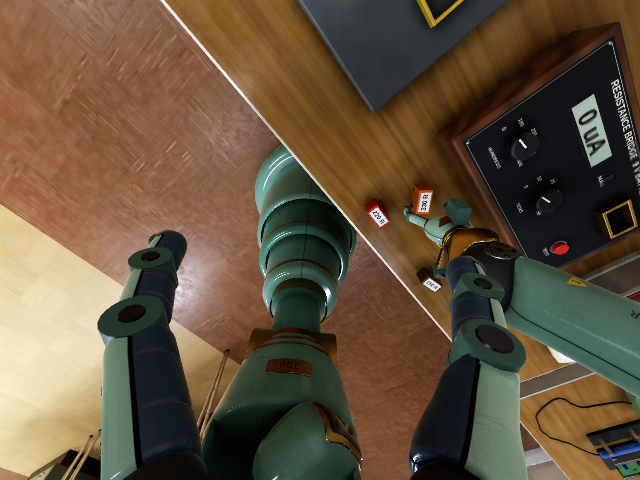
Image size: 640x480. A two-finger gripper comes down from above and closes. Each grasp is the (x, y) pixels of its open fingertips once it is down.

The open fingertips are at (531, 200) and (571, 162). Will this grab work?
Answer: No

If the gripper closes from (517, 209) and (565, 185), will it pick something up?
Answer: Yes

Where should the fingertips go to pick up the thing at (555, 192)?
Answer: [[525, 213], [556, 180]]

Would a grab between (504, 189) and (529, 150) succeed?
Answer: No

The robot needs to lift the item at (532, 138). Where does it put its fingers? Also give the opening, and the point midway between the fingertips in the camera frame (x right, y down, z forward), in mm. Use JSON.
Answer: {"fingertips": [[504, 165], [530, 123]], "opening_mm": 53, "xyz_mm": [247, -119, 336]}

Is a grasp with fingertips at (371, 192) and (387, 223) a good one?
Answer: Yes

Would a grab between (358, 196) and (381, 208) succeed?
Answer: No

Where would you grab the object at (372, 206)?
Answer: [[365, 218], [387, 202]]

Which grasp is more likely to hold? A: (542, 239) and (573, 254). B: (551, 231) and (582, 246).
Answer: A

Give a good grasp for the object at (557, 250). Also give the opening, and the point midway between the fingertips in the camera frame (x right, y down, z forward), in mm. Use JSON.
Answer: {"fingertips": [[546, 256], [570, 236]], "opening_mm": 42, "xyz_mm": [365, 10, 410]}

